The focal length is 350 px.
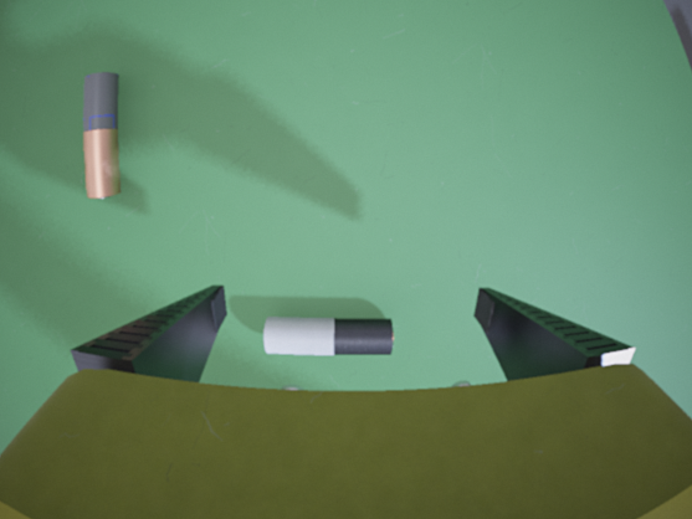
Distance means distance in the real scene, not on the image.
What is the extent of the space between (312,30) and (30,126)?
7.92 inches

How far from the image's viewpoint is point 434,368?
8.44 inches

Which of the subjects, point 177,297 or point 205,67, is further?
point 177,297

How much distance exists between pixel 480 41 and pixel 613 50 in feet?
0.325

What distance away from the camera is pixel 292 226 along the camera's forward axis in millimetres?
184

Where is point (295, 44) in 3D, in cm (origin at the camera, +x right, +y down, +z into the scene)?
(-2.5, -10.9, 15.3)

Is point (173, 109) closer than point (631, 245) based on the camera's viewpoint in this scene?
Yes

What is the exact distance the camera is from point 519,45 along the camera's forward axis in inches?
5.97

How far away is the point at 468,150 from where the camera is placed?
6.75 inches

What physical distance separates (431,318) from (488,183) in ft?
0.278

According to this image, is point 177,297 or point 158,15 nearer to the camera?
point 158,15

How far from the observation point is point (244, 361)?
21.2 centimetres

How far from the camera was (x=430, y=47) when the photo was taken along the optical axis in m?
0.154

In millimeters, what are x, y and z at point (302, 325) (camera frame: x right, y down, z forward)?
(-23, 36, 186)

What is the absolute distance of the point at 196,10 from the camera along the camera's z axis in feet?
0.473

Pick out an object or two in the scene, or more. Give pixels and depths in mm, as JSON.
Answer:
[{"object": "battery", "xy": [328, 335], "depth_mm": 184}]

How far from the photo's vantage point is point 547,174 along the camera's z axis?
17.5 cm

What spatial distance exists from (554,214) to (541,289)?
0.159 ft
